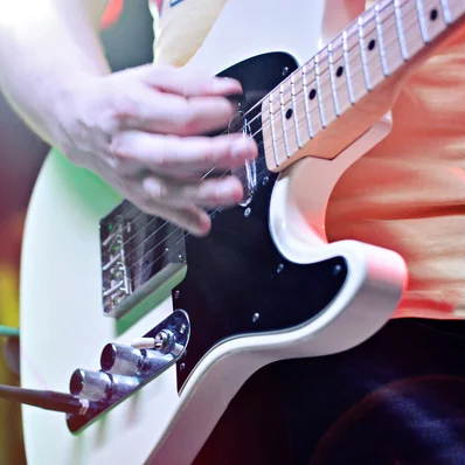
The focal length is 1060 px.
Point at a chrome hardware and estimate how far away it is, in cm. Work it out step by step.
Pixel: (129, 368)
Endpoints: (67, 416), (189, 320)
Apparent span = √((189 − 67)² + (416 − 320)²) = 155 px
Physical span ≈ 12.6 cm
Distance from the camera = focal length × physical span ÷ apparent span = 1060 × 12.6 ÷ 155 = 86.2 cm
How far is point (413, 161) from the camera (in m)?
0.752
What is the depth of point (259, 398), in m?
0.806
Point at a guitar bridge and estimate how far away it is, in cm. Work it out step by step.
Pixel: (138, 258)
Endpoints: (129, 311), (146, 214)
Apparent span = √((146 − 129)² + (311 − 214)²) = 98 px
Physical span ≈ 8.5 cm
Distance from the camera = focal length × physical span ÷ apparent span = 1060 × 8.5 ÷ 98 = 91.9 cm
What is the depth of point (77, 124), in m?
0.836
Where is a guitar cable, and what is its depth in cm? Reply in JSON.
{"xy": [4, 389], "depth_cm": 95.0}
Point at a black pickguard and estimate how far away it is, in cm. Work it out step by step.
Pixel: (248, 254)
Endpoints: (180, 387), (271, 55)
Apparent span = √((271 − 180)² + (387 − 55)²) = 344 px
Physical span ≈ 25.8 cm
Distance from the camera = focal length × physical span ÷ apparent span = 1060 × 25.8 ÷ 344 = 79.5 cm
